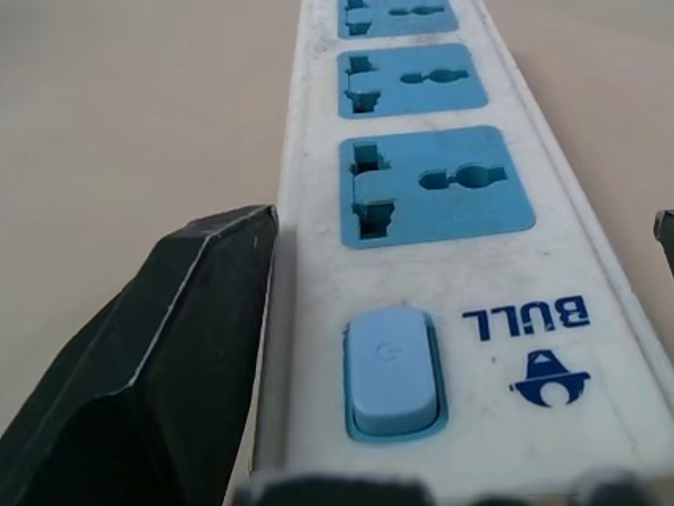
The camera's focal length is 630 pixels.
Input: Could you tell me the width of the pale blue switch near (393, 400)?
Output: For the pale blue switch near (393, 400), the width is 12 millimetres.
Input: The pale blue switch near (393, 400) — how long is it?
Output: The overall length of the pale blue switch near (393, 400) works out to 18 millimetres.
